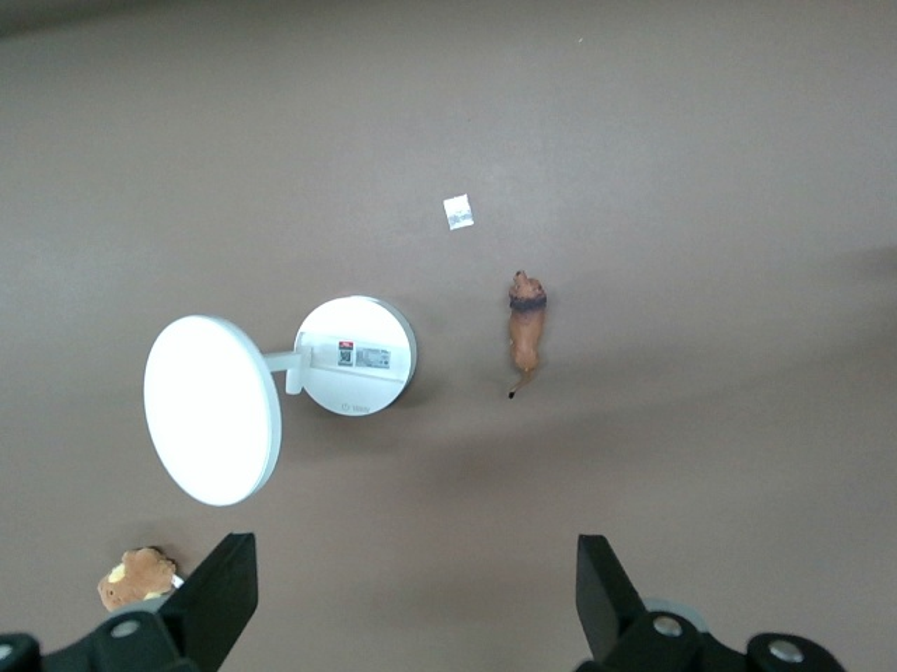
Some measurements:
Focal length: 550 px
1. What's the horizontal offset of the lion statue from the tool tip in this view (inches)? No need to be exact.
3 in right
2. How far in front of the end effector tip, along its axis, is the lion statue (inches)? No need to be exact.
13 in
